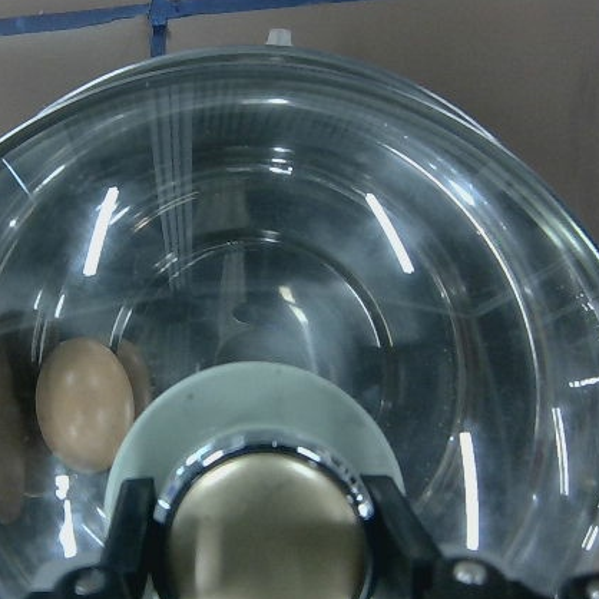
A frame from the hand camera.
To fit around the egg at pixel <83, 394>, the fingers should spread 0.04 meters.
